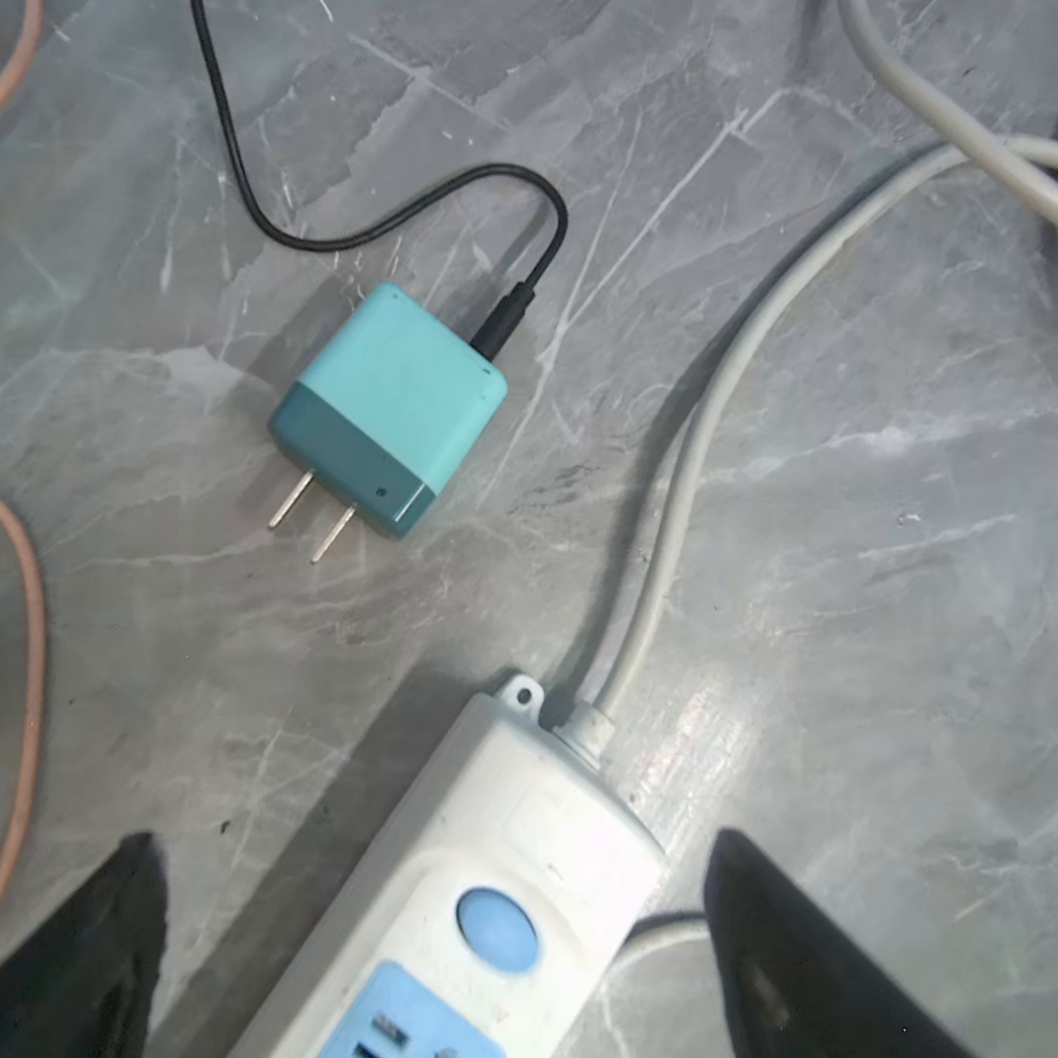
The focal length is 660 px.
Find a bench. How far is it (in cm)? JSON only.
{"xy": [947, 630], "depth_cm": 19.3}
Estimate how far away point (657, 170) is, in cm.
19.6
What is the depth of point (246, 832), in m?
0.165
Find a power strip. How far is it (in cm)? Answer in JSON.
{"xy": [538, 803], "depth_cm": 14.6}
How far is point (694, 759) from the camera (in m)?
0.181
